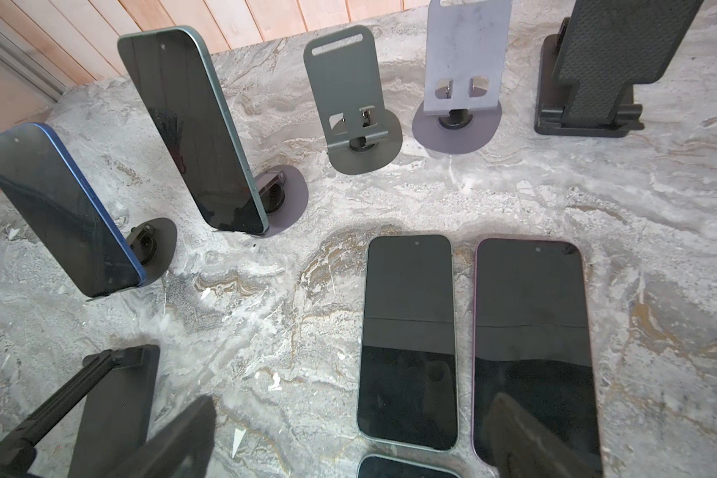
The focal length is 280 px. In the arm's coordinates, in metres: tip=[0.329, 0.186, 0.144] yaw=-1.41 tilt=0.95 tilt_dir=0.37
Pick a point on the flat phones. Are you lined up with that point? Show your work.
Flat phones: pixel (407, 342)
Where the gripper would land if lowered vertically: (404, 405)
Offset right in the image ≈ 0.006 m
Offset up in the image ≈ 0.041 m
Image right, in the arm's axes = (cos(yaw), sin(yaw)) = (cos(-1.41), sin(-1.41)) = (0.160, -0.987)
Image up, in the arm's axes = (-sin(yaw), cos(yaw)) = (0.987, 0.160)
Move = offset right * image right + offset up * image up = 0.006 * (0.160, -0.987) + 0.041 * (0.987, 0.160) = (0.041, 0.001) m
Target = tip + move = (0.329, 0.186) + (0.041, 0.001) = (0.370, 0.187) m
Length of the move = sqrt(0.041^2 + 0.001^2) = 0.041 m
Lined up (within 0.02 m)? 0.041 >= 0.02, so no
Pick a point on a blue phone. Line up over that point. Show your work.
Blue phone: pixel (57, 211)
Where the gripper would land if lowered vertically: (404, 405)
Offset right in the image ≈ -0.290 m
Offset up in the image ≈ 0.143 m
Image right, in the arm's axes = (cos(yaw), sin(yaw)) = (cos(-1.41), sin(-1.41)) = (0.160, -0.987)
Image up, in the arm's axes = (-sin(yaw), cos(yaw)) = (0.987, 0.160)
Move = offset right * image right + offset up * image up = -0.290 * (0.160, -0.987) + 0.143 * (0.987, 0.160) = (0.095, 0.309) m
Target = tip + move = (0.329, 0.186) + (0.095, 0.309) = (0.424, 0.495) m
Length of the move = sqrt(0.095^2 + 0.309^2) = 0.323 m
Lined up before the move (within 0.02 m)? 0.323 >= 0.02, so no
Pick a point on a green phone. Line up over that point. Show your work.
Green phone: pixel (193, 132)
Where the gripper would land if lowered vertically: (404, 405)
Offset right in the image ≈ -0.135 m
Offset up in the image ≈ 0.174 m
Image right, in the arm's axes = (cos(yaw), sin(yaw)) = (cos(-1.41), sin(-1.41)) = (0.160, -0.987)
Image up, in the arm's axes = (-sin(yaw), cos(yaw)) = (0.987, 0.160)
Move = offset right * image right + offset up * image up = -0.135 * (0.160, -0.987) + 0.174 * (0.987, 0.160) = (0.150, 0.161) m
Target = tip + move = (0.329, 0.186) + (0.150, 0.161) = (0.479, 0.347) m
Length of the move = sqrt(0.150^2 + 0.161^2) = 0.220 m
Lined up before the move (within 0.02 m)? 0.220 >= 0.02, so no
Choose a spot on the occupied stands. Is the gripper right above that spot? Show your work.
Occupied stands: pixel (152, 245)
Where the gripper would land if lowered vertically: (404, 405)
Offset right in the image ≈ -0.281 m
Offset up in the image ≈ 0.153 m
Image right, in the arm's axes = (cos(yaw), sin(yaw)) = (cos(-1.41), sin(-1.41)) = (0.160, -0.987)
Image up, in the arm's axes = (-sin(yaw), cos(yaw)) = (0.987, 0.160)
Move = offset right * image right + offset up * image up = -0.281 * (0.160, -0.987) + 0.153 * (0.987, 0.160) = (0.106, 0.302) m
Target = tip + move = (0.329, 0.186) + (0.106, 0.302) = (0.435, 0.488) m
Length of the move = sqrt(0.106^2 + 0.302^2) = 0.320 m
Lined up (within 0.02 m)? 0.320 >= 0.02, so no
